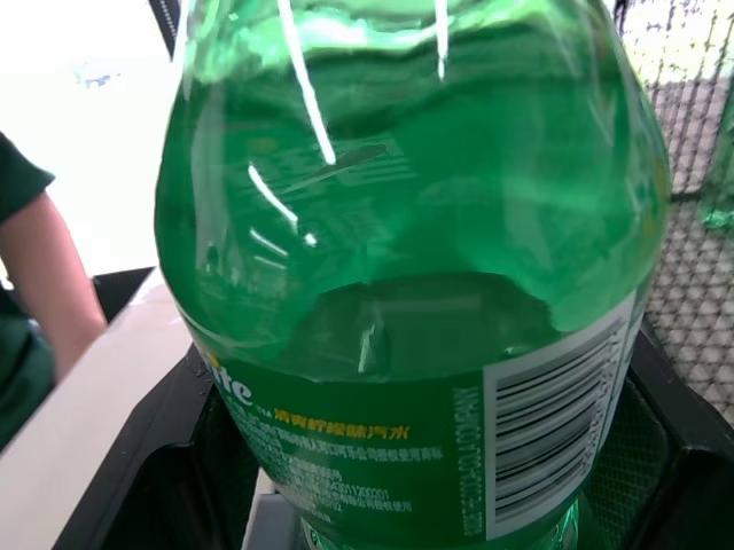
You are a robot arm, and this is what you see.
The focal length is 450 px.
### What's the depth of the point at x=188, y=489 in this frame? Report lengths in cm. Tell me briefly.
Roughly 6.1 cm from the viewpoint.

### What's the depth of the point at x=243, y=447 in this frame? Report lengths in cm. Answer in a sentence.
That's 7.2 cm.

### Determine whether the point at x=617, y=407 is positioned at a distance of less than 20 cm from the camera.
Yes.

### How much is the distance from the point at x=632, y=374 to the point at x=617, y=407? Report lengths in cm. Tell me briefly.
About 0.6 cm, straight-line.

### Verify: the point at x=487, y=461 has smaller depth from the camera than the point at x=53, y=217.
Yes.

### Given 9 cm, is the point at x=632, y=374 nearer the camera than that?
Yes.

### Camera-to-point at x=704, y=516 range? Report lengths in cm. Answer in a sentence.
The camera is 5.6 cm from the point at x=704, y=516.

